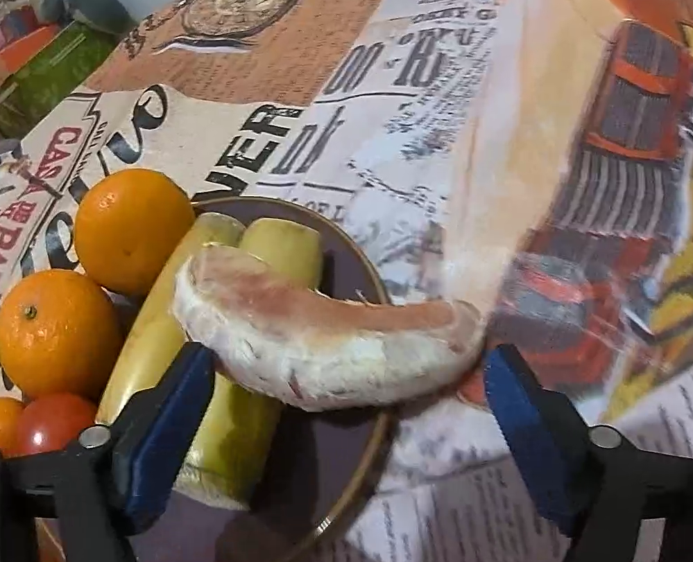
d(the plate @ (289, 546), the pink pomelo segment @ (331, 330)) ... 71 mm
the plate @ (289, 546) z-depth ... 116 mm
viewer distance to the pink pomelo segment @ (331, 330) ... 126 mm
measured depth of pixel (300, 215) ... 195 mm
sensor-to-pixel (347, 454) distance ... 131 mm
pixel (686, 155) depth value ... 159 mm
